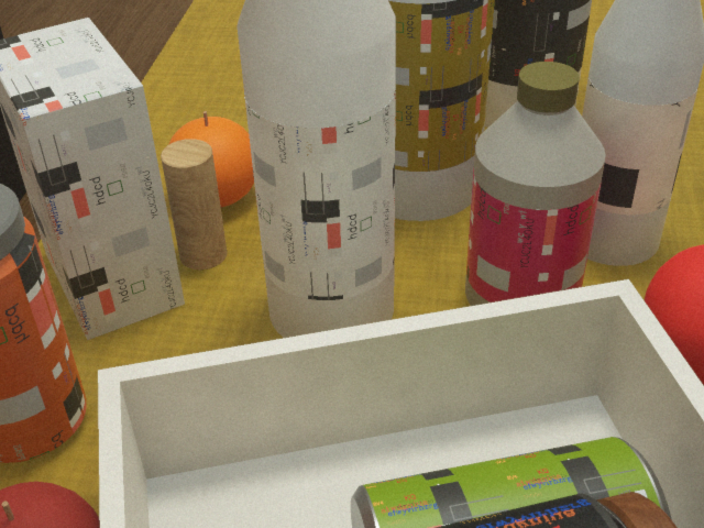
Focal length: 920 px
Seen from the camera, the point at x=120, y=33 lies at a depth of 280.9 cm.
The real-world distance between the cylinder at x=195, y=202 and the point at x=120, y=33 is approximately 243.3 cm.
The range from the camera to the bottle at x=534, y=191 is 47.6 cm.
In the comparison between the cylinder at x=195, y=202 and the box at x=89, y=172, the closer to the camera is the box.
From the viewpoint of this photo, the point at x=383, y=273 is 51.2 cm away.
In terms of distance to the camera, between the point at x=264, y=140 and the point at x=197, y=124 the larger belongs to the point at x=197, y=124.
